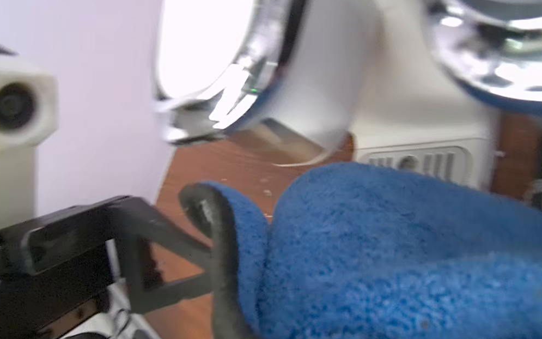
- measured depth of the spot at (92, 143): 68.5cm
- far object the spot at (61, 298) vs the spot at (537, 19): the spot at (61, 298)
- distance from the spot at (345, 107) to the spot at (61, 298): 17.5cm
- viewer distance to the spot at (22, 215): 18.7cm
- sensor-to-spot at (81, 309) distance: 20.2cm
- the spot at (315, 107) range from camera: 17.8cm
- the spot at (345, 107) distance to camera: 19.1cm
